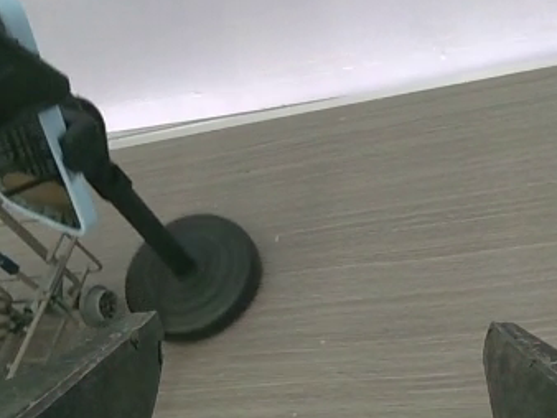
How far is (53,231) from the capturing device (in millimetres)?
675

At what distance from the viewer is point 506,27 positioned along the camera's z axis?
0.592 meters

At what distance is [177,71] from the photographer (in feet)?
2.340

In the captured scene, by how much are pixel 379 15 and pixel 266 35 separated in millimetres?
115

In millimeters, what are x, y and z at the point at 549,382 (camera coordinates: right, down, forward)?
(45, 29, 102)

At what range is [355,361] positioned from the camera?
435mm

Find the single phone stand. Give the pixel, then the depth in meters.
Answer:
(195,280), 0.511 meters

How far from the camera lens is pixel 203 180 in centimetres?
64.0

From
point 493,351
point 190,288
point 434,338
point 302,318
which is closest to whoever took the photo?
point 493,351

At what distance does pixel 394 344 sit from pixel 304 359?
66 mm

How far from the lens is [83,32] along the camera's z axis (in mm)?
699

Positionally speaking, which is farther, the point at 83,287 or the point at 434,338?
the point at 83,287

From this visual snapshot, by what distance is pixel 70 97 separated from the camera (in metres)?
0.358

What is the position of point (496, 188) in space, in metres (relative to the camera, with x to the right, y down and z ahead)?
(0.169, -0.016, 0.489)

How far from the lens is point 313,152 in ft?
1.979

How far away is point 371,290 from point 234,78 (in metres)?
0.327

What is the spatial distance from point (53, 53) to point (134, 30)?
110 mm

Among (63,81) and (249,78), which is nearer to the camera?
(63,81)
